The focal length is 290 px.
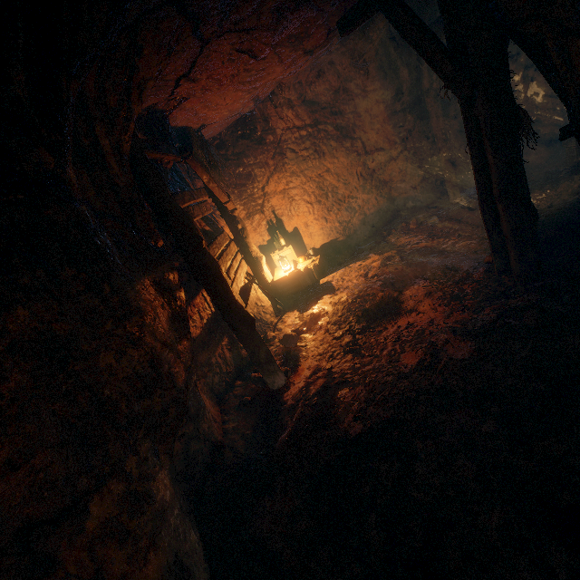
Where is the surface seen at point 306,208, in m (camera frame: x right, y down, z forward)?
(0.49, -2.38, 8.49)

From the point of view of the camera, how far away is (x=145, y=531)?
95.6 inches

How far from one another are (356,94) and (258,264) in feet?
16.4

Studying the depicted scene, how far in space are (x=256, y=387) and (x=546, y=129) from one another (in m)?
9.69

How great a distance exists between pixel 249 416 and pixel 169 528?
1.90m

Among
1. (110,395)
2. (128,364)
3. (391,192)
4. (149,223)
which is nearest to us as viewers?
(110,395)

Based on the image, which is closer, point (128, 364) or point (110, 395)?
point (110, 395)

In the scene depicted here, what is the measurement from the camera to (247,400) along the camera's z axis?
15.6ft

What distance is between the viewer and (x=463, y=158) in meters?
7.98

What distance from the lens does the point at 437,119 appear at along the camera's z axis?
7.45 metres

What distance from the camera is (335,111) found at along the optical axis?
7629mm

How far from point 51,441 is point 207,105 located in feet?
18.9

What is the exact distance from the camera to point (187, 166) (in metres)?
7.85

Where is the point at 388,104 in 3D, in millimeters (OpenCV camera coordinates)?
(2530, -4768, 7461)

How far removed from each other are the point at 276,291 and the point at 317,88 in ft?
17.3

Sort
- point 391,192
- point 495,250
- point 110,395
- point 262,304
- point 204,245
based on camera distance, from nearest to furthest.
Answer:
point 110,395, point 204,245, point 495,250, point 262,304, point 391,192

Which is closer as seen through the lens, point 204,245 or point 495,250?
point 204,245

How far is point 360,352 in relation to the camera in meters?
4.67

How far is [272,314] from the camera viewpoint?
22.5 ft

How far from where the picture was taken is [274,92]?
6.97m

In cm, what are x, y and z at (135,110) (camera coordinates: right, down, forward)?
(-172, -200, 322)

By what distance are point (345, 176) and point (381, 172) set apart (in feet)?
3.70
